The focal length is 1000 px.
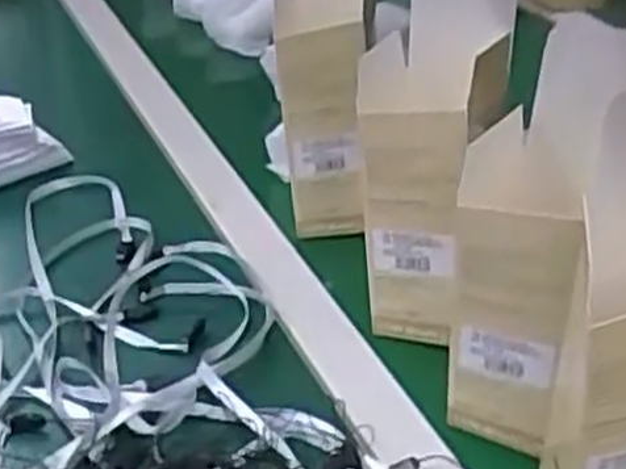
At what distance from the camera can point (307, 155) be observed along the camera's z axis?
72.6cm

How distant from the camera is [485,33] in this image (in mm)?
598

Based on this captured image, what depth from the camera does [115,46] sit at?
1.072m

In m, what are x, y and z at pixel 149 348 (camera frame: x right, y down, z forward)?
(-0.109, 0.076, 0.661)

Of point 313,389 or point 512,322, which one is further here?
point 313,389

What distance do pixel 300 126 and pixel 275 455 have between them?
0.248m

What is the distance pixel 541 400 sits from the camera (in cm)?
54.8

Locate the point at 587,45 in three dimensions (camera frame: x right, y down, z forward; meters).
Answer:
(0.133, -0.092, 0.489)

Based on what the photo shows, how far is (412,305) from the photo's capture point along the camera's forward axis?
650mm

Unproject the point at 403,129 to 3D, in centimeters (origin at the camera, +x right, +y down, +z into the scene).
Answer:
(5.3, -6.2, 58.8)

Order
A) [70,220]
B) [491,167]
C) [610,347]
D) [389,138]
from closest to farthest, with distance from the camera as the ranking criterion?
[610,347], [491,167], [389,138], [70,220]

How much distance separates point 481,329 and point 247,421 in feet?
0.471

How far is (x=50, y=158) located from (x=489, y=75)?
427 millimetres

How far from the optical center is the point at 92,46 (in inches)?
43.40

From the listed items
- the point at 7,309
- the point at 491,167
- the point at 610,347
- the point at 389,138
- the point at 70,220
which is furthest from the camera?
the point at 70,220

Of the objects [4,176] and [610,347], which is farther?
[4,176]

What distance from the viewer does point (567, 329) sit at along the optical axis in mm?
514

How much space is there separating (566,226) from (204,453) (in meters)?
0.233

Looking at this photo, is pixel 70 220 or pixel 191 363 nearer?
pixel 191 363

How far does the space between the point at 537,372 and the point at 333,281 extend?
0.278 meters

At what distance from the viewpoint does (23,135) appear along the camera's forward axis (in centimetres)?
83.9

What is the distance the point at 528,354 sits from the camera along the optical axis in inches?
21.13

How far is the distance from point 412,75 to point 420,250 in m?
0.118
